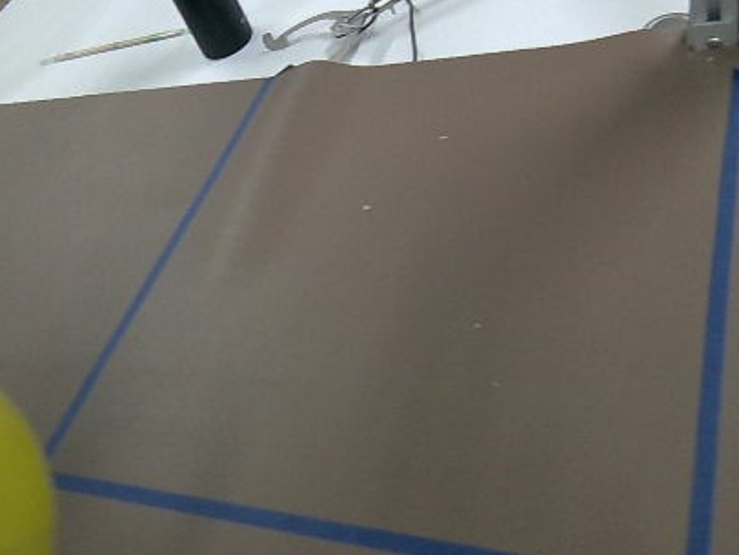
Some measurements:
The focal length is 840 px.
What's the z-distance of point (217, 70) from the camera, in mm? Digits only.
1026
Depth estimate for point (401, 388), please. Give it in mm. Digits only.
487
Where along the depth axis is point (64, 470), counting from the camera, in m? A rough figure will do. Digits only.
0.54
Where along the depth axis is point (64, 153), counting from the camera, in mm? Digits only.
805
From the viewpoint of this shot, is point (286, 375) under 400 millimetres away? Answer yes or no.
No
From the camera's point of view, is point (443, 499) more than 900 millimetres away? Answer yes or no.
No
